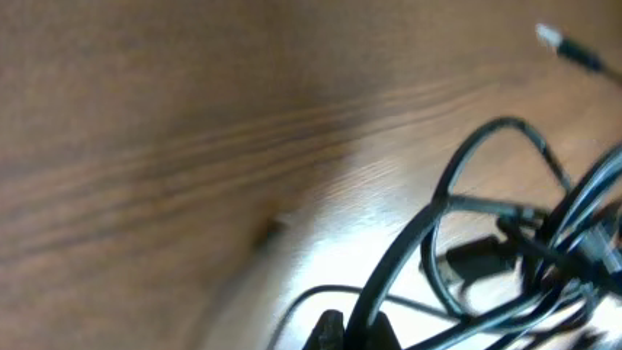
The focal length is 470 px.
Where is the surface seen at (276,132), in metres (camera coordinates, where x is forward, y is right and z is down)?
(0.288, -0.020, -0.025)

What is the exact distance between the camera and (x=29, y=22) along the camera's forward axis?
0.216 metres

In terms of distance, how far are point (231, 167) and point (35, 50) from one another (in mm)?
106

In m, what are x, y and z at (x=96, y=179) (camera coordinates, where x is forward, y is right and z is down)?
(0.233, -0.100, 0.002)

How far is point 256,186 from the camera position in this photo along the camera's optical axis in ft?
0.923

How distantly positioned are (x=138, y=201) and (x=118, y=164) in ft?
0.067

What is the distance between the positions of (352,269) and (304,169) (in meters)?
0.080

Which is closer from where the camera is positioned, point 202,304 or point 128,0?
point 128,0

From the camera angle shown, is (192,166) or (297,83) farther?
(297,83)

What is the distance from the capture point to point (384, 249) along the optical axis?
34.3 centimetres

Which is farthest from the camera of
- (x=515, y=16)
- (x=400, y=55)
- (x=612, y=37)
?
(x=612, y=37)

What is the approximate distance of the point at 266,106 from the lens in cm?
28.4

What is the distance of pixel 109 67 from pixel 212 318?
0.463 ft

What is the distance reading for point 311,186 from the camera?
304mm

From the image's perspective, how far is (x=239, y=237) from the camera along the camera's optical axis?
0.906 feet

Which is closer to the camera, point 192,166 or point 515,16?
point 192,166

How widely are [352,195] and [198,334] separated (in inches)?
5.12

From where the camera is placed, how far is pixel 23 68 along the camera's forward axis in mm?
215

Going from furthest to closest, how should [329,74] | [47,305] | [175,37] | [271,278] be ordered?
[329,74], [271,278], [175,37], [47,305]

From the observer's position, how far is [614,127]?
1.928ft

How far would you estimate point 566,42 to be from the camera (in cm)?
50.3

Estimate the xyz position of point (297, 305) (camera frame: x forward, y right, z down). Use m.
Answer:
(0.300, -0.008, 0.082)
